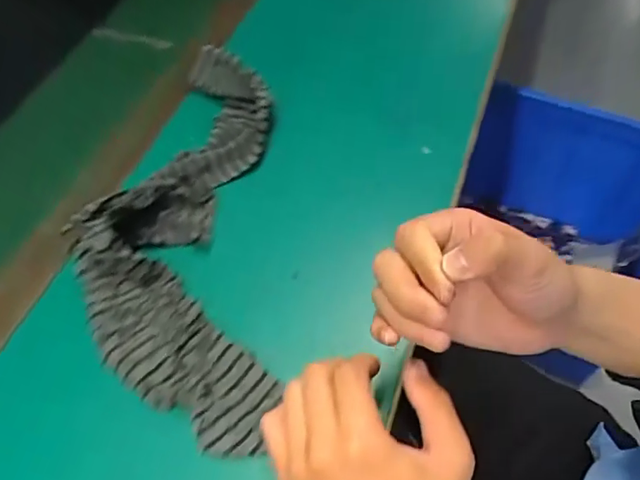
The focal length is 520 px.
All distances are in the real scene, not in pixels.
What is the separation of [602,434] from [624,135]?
28.38 inches

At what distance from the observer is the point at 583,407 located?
57.2 centimetres

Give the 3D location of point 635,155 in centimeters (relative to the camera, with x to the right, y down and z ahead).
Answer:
(62.5, -16.7, 103.2)

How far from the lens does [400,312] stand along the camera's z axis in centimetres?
28.2

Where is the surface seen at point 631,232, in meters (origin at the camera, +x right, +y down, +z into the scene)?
(0.753, -0.018, 1.258)

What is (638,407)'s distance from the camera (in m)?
0.34

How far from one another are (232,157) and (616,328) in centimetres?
35.5

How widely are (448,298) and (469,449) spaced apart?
0.295ft

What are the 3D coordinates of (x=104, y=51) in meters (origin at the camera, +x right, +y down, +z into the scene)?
(-0.263, -0.231, 0.638)

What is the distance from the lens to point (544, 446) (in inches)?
21.13

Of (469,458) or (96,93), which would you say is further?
(96,93)

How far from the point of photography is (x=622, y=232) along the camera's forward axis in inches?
49.58

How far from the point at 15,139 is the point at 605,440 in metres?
0.82

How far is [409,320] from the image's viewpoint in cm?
28.0

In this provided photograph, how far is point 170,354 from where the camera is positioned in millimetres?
379

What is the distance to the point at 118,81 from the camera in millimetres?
670

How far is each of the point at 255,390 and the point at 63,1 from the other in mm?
769

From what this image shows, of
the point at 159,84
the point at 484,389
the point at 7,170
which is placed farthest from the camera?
the point at 7,170

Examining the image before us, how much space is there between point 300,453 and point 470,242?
151mm

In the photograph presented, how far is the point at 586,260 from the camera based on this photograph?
1166 mm

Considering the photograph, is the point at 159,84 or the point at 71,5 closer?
the point at 159,84

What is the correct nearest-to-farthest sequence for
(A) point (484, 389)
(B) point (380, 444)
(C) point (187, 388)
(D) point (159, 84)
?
(B) point (380, 444) → (C) point (187, 388) → (A) point (484, 389) → (D) point (159, 84)

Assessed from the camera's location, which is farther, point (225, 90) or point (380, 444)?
point (225, 90)
